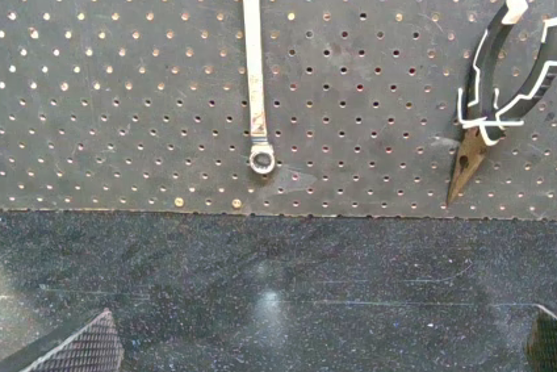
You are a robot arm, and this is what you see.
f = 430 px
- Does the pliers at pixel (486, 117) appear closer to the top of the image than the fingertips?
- yes
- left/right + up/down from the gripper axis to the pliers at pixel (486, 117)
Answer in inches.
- right 4.7 in and down 1.2 in
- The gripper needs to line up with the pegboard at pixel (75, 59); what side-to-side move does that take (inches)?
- left 7.9 in
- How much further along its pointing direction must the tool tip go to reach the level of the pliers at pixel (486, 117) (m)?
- roughly 0.253 m
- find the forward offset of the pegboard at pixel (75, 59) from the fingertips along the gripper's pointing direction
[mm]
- roughly 252 mm
